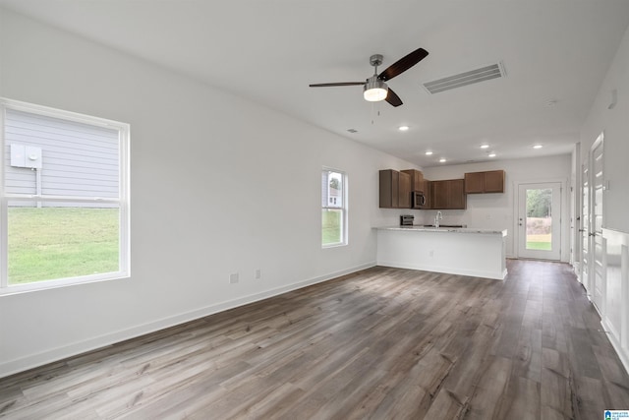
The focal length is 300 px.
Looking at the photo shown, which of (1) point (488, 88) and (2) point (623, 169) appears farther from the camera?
(1) point (488, 88)

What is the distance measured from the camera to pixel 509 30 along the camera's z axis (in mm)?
2500

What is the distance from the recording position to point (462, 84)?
3.52 m

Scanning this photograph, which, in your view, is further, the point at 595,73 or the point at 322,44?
the point at 595,73

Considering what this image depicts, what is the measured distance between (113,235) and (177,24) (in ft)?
6.62

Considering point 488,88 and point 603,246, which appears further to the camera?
point 488,88

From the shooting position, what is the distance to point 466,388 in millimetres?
2102

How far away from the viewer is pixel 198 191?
3469mm

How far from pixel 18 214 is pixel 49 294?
0.69m

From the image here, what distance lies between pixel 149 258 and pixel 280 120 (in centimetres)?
267

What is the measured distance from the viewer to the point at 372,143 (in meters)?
6.50

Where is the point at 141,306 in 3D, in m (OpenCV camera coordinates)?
(-1.74, 0.97, 2.98)

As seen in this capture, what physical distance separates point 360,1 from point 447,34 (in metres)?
0.89

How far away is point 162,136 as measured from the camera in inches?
124

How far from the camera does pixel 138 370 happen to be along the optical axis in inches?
92.0

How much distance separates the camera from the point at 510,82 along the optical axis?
11.4 feet

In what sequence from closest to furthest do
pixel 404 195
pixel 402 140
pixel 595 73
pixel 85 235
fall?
pixel 85 235, pixel 595 73, pixel 402 140, pixel 404 195

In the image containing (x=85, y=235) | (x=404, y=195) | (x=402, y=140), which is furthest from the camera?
(x=404, y=195)

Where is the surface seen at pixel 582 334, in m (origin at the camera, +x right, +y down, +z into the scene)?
(2.71, 1.26, 3.00)

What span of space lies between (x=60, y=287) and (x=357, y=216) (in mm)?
4934

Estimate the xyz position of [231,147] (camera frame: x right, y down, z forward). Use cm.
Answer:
(-108, -81, 385)

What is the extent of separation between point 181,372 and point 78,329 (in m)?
1.09

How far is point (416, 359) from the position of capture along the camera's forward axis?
251cm
